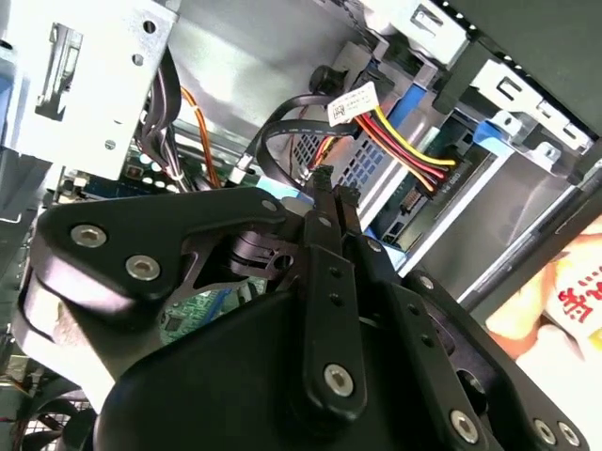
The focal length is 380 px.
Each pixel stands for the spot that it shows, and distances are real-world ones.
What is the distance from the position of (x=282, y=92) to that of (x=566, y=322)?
602 millimetres

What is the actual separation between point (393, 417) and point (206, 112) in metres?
0.263

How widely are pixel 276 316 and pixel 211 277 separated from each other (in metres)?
0.033

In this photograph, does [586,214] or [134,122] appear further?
[586,214]

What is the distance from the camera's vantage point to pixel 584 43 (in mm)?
131

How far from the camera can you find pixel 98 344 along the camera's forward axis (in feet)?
0.211

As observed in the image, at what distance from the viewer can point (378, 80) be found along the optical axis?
0.169 metres

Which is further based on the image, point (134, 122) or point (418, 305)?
point (134, 122)

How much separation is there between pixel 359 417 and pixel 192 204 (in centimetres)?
6.2

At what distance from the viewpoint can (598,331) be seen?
561 millimetres

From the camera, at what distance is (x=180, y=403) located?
2.20 inches

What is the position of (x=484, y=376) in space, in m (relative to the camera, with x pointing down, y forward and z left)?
(0.039, 0.095, -0.048)

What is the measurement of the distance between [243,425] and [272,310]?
28mm

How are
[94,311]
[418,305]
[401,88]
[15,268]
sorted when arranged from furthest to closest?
[15,268] > [401,88] > [418,305] > [94,311]

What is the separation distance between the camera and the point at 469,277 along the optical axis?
0.233 meters

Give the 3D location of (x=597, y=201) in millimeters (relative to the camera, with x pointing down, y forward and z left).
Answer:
(-11, 185, -150)

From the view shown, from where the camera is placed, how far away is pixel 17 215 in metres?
0.143

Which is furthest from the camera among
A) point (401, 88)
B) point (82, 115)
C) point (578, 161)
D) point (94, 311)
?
point (401, 88)

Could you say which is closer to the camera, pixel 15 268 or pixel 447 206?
pixel 447 206

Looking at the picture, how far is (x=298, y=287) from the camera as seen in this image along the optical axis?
8.9 cm

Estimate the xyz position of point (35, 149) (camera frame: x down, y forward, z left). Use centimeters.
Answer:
(-2.4, 11.9, 8.5)

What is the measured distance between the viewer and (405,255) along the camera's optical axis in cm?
19.9
